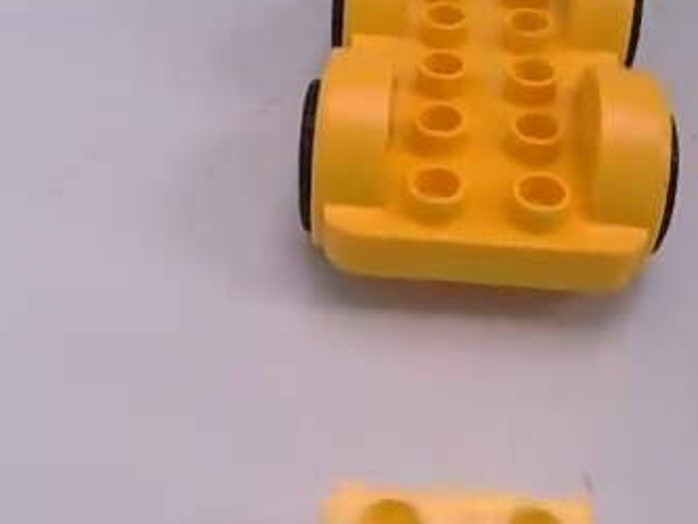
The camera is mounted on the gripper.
Can you tell how far the spot at column 529, row 405 is from the camera? around 13.0 centimetres
How far does the spot at column 636, row 156 lie from the point of view of this shot? around 12.7 centimetres
Which has the larger depth value, the spot at column 120, row 145 or the spot at column 621, row 216? the spot at column 120, row 145
Which object has the greater depth, the spot at column 240, row 3 or the spot at column 59, row 114? the spot at column 240, row 3
Can you estimate how far the spot at column 529, row 405 is from the spot at column 636, row 156? around 4.3 centimetres
Give the depth of the spot at column 300, row 300 relative to the camera. around 14.4 centimetres
